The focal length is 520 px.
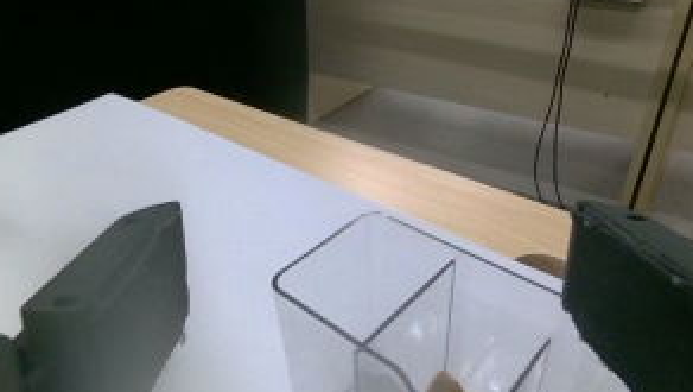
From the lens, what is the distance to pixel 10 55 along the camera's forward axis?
47.64 inches

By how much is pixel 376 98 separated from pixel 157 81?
943mm

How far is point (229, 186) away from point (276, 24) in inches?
41.22

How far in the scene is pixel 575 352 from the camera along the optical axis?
0.583 ft

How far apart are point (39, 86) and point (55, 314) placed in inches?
57.88

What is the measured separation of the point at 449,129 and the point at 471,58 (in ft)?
1.35

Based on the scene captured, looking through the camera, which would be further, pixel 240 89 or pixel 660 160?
pixel 240 89

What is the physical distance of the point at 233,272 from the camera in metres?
0.35

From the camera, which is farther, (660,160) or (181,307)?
(660,160)

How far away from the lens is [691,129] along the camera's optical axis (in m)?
1.26

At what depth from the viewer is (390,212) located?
397 mm

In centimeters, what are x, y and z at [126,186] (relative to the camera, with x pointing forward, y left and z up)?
(44.6, 19.3, 0.8)

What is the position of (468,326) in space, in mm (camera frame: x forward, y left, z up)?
(203, -48, -51)

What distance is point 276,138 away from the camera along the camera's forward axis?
1.812ft

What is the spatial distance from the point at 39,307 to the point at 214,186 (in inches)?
15.22

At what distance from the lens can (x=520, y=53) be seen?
4.621ft

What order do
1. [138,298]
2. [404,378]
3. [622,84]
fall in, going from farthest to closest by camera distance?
[622,84], [404,378], [138,298]

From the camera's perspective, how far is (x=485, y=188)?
0.45 m

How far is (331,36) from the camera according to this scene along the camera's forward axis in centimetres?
179.1

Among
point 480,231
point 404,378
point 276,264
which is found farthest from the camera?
point 480,231

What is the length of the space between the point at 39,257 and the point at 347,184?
0.25 meters

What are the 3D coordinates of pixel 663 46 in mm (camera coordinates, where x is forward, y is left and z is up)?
(1202, -728, 344)

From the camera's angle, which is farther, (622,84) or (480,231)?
(622,84)
